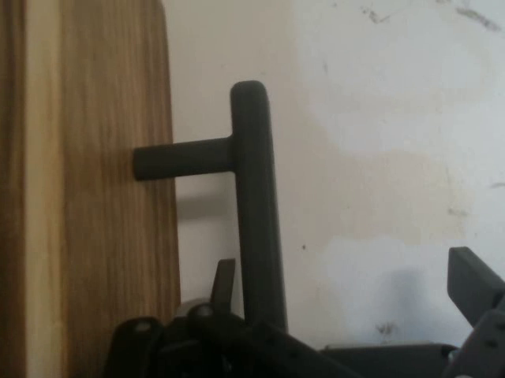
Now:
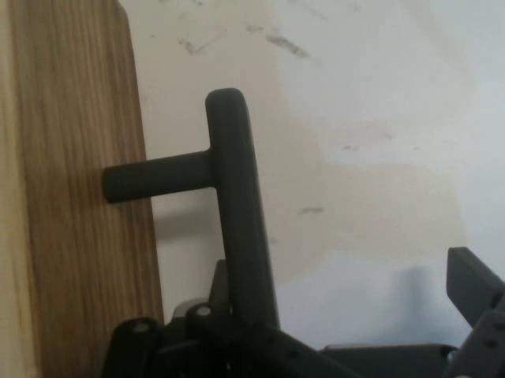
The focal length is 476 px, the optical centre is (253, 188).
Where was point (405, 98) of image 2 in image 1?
out of view
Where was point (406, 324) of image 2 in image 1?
out of view
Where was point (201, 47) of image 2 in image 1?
[388, 16]
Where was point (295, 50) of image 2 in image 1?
[488, 22]
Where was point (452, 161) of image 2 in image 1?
out of view
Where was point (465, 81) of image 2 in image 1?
out of view
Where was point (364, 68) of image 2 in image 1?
out of view
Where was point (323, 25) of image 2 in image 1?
out of view
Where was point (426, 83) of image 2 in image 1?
out of view
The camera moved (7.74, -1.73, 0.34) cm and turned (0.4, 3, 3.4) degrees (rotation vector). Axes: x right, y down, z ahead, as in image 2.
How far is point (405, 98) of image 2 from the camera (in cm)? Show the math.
Match in image 1: out of view, so can't triangulate
Depth by eye ≈ 23.2 cm
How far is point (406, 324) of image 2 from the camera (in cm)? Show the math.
Match in image 1: out of view, so can't triangulate
Depth by eye ≈ 21.9 cm
